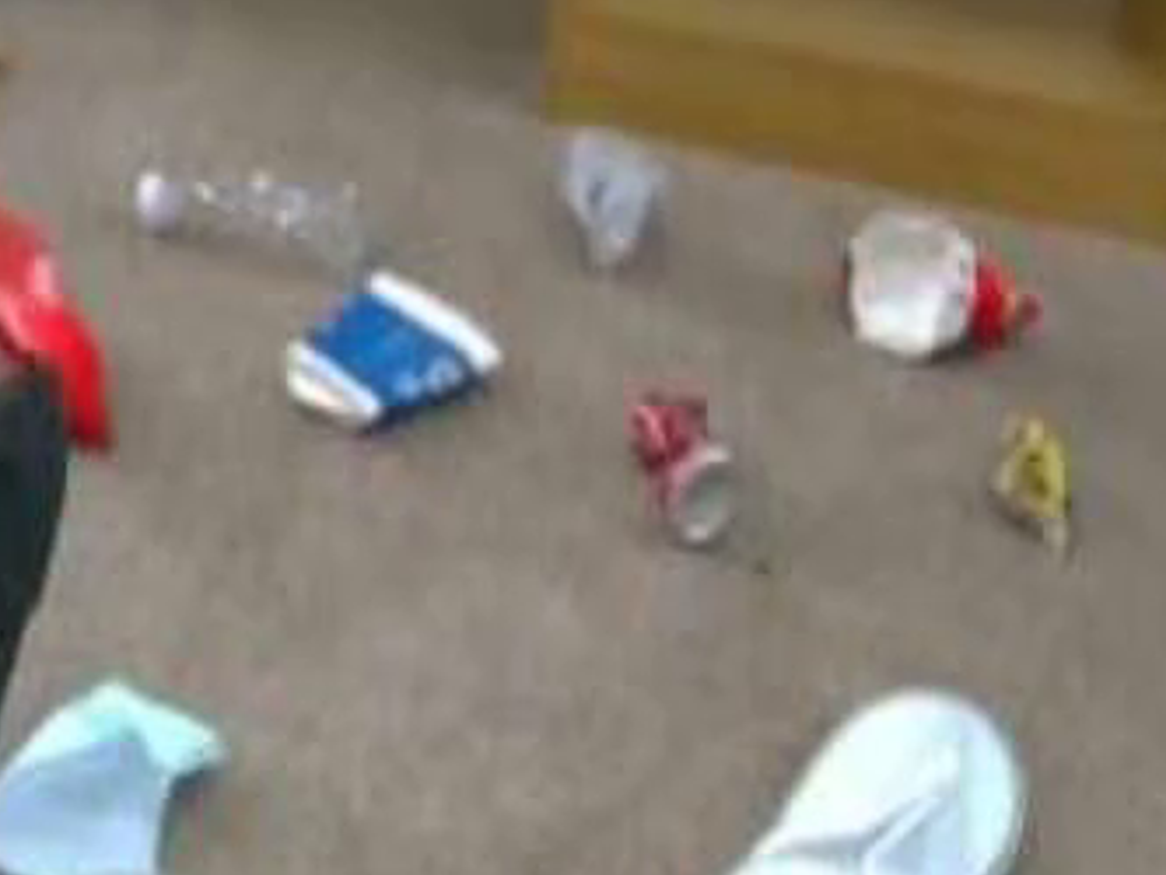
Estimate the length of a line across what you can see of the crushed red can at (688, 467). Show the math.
Actual span ~ 10.0 cm
Opposite edges: (661, 393), (716, 544)
Span in pixels = sqrt((716 - 661)**2 + (544 - 393)**2) = 161 px
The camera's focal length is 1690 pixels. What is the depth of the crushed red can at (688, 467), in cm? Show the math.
Depth = focal length * actual span / span in pixels = 1690 * 10.0 / 161 = 105.0 cm
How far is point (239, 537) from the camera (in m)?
1.004
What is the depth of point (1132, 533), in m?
1.138
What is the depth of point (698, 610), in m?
1.013
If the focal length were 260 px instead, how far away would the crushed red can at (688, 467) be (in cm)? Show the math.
Depth = focal length * actual span / span in pixels = 260 * 10.0 / 161 = 16.1 cm
